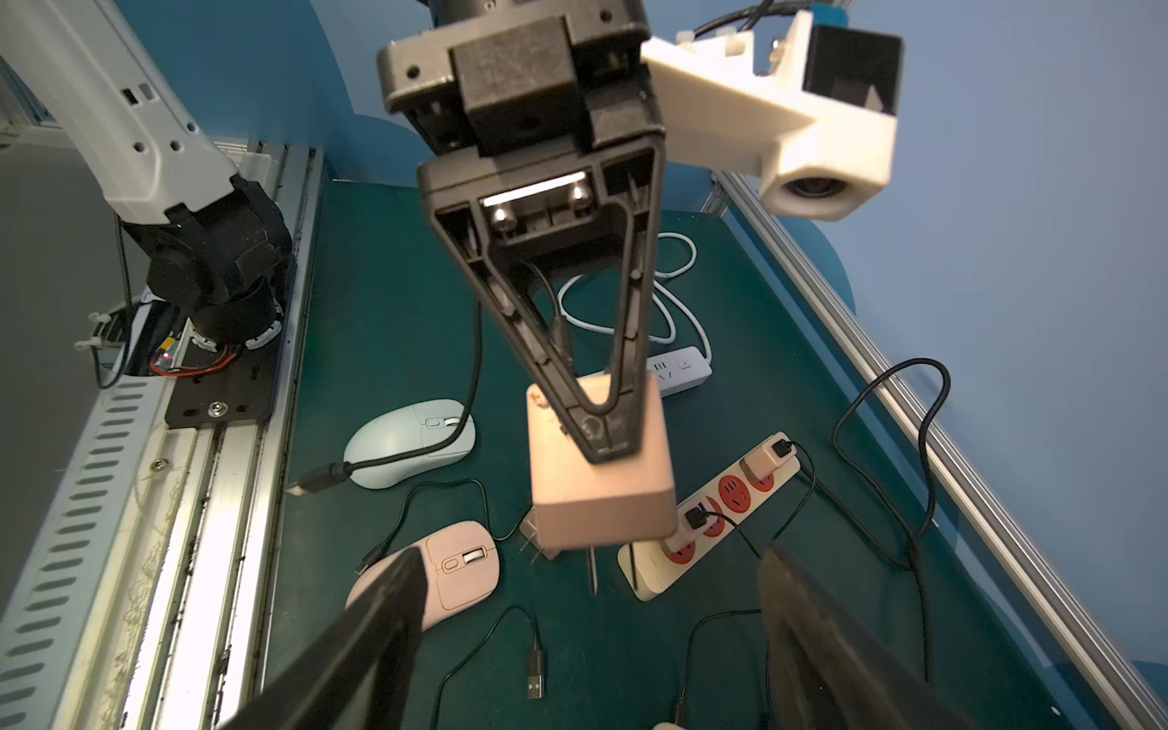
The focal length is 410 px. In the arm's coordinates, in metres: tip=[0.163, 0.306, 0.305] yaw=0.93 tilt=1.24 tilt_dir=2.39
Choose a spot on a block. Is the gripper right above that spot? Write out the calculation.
Block: at (600, 494)
Where the gripper would land: (460, 705)
Offset right in the image ≈ 0.004 m
Offset up in the image ≈ 0.022 m
Image right, in the arm's axes = (cos(yaw), sin(yaw)) = (cos(0.93), sin(0.93)) = (0.598, 0.802)
Image up, in the arm's axes = (-sin(yaw), cos(yaw)) = (-0.802, 0.598)
Move = offset right · image right + offset up · image up = 0.004 · (0.598, 0.802) + 0.022 · (-0.802, 0.598) = (-0.015, 0.016) m
Goal = tip + move = (0.163, 0.306) + (-0.015, 0.016) = (0.148, 0.322) m
Distance to move = √((-0.015)² + 0.016²) = 0.022 m
Lined up (within 0.02 m)? 0.022 ≥ 0.02, so no
